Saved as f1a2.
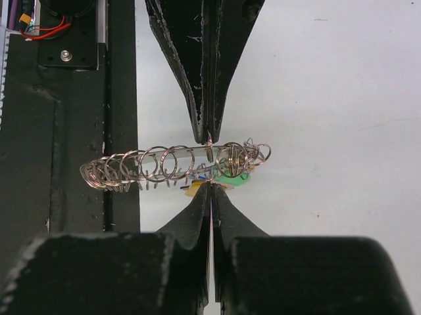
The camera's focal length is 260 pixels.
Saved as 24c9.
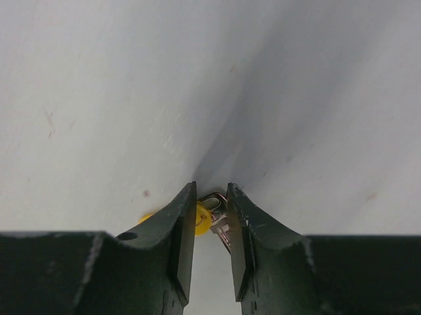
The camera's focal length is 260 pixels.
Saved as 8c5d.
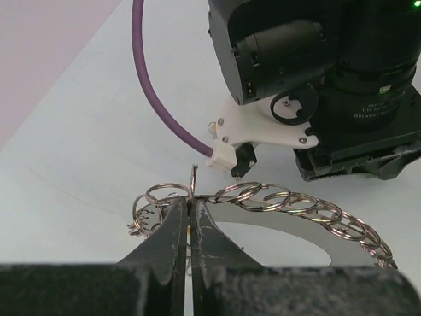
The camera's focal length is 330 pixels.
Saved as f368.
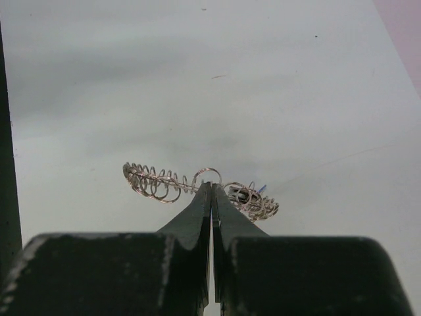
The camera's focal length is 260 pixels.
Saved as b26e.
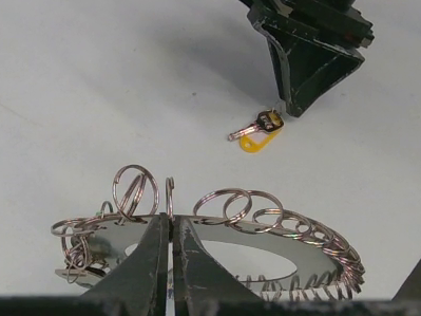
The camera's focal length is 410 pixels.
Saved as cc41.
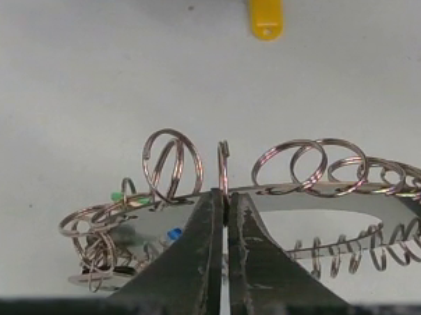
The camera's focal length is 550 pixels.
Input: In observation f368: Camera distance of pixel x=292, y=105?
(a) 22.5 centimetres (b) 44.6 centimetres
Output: b
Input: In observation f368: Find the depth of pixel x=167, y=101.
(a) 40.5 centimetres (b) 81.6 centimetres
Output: a
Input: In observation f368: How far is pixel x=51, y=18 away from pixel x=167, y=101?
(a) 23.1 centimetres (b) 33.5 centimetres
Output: a
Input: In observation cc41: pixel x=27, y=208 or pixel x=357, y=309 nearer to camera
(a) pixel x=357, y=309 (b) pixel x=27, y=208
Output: a
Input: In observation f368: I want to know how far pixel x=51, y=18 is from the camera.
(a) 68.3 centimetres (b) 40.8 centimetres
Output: b
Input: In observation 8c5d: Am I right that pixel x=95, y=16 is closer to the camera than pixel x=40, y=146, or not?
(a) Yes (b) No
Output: b
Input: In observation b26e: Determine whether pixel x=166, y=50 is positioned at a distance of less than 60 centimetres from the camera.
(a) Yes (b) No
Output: a
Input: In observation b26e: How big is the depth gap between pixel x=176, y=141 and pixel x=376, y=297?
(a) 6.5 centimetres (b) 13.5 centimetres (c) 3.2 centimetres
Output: a
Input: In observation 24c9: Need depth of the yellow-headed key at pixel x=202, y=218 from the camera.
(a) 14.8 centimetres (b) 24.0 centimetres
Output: a
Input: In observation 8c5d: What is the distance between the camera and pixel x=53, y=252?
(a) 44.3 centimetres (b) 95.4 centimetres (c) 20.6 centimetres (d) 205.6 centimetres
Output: a
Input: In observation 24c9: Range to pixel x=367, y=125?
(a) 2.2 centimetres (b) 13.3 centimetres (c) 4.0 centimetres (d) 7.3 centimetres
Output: b
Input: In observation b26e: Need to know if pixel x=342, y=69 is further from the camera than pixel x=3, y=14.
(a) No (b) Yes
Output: a
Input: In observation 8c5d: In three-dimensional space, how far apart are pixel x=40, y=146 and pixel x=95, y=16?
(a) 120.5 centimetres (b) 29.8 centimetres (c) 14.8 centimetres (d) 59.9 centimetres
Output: b
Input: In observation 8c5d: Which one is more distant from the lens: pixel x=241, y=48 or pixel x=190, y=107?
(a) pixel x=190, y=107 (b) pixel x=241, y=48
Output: a
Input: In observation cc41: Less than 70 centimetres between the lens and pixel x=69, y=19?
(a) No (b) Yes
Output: b
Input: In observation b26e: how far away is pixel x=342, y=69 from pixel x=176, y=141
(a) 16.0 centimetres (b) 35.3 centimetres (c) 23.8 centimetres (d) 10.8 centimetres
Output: a
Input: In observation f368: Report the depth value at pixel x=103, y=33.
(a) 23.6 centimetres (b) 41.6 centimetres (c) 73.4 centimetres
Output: b
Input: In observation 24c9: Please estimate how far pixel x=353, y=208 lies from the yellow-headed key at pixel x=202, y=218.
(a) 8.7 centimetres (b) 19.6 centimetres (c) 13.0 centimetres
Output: a
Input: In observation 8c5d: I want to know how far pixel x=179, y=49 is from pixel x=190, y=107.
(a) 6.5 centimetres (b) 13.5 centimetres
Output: b
